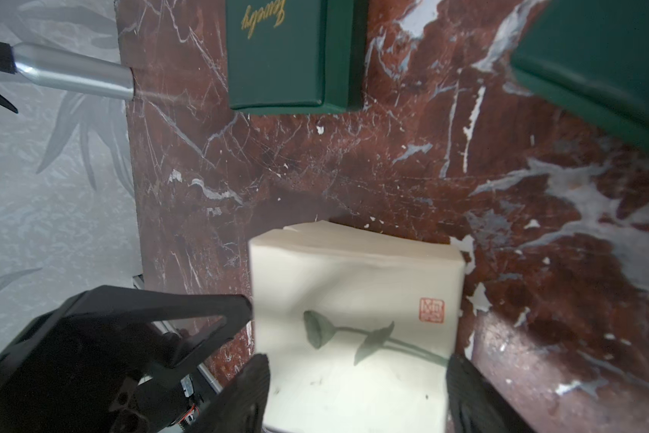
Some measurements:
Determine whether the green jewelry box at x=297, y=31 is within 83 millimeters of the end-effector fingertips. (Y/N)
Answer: N
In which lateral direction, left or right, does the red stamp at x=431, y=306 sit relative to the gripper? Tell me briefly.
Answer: Relative to the end effector, the red stamp at x=431, y=306 falls on the right.
